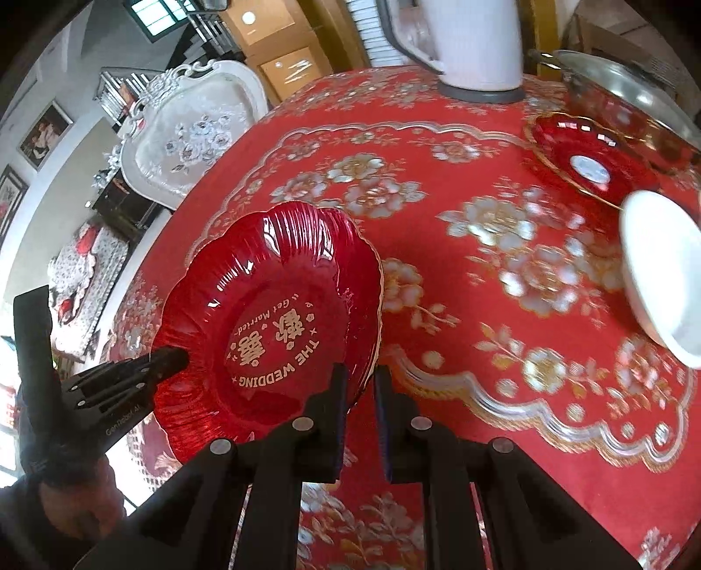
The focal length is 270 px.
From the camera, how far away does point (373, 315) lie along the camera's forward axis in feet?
0.498

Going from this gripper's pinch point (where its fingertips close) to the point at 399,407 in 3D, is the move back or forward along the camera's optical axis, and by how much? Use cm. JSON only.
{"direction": "back", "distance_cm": 4.0}

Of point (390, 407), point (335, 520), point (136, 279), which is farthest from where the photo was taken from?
point (136, 279)

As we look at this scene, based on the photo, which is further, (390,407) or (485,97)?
(485,97)

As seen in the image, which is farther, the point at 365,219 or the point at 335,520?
the point at 365,219

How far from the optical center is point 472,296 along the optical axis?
0.168 meters

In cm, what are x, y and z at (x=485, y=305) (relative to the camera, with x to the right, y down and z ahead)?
(8.3, 0.2, 16.2)

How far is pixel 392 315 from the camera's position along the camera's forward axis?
181 mm

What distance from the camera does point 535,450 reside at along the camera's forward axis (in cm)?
11.4

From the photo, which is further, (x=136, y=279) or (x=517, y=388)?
(x=136, y=279)

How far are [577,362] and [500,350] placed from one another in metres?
0.056

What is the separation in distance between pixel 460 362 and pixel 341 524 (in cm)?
13.0

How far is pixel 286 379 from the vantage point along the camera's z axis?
179 millimetres

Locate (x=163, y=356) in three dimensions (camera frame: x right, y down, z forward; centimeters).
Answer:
(-15.3, 4.3, 16.9)

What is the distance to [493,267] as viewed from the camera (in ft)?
0.560

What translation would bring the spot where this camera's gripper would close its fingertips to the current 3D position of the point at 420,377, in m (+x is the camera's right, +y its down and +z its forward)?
(0.037, 0.010, 0.028)

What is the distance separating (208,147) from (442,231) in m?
0.776

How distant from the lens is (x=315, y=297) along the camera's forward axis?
198 mm

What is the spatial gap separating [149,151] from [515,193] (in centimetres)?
86.4

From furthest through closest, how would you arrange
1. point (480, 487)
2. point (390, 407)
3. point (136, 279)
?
point (136, 279) > point (390, 407) > point (480, 487)

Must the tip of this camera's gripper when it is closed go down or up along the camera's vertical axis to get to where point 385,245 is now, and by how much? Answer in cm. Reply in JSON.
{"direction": "up", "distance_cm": 8.0}

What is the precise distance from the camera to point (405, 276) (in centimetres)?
19.1

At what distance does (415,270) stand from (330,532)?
19.2cm

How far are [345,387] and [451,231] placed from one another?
0.484 ft

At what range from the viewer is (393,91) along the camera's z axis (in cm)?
34.0

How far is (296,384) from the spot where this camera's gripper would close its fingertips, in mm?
66

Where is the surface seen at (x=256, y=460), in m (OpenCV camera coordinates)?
(-0.030, 0.047, 0.067)
